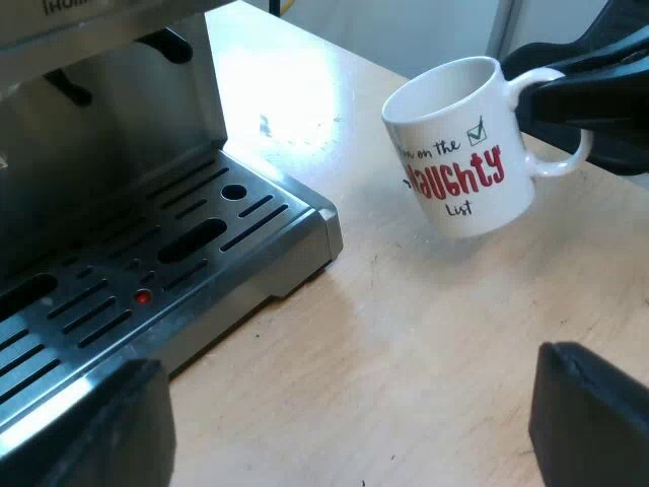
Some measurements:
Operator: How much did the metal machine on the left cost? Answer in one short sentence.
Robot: I can't tell its price from the photo.
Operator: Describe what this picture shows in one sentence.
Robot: A black gripper at the right holds a tilted white mug with red and black lettering above a pale wooden table, beside a metal machine with a slotted drip tray.
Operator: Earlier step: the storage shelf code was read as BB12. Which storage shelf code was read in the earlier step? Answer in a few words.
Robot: Shelf code BB12
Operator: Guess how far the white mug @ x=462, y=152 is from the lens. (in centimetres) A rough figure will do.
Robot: 38 cm
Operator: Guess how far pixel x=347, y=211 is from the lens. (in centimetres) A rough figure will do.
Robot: 55 cm
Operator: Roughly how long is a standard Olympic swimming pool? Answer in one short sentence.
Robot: A standard Olympic swimming pool is 50 metres long.
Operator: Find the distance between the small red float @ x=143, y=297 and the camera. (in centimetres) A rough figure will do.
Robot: 39 cm
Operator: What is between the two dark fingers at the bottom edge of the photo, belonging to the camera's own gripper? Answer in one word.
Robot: Nothing
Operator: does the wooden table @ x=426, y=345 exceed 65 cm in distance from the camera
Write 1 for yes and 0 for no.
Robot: 0
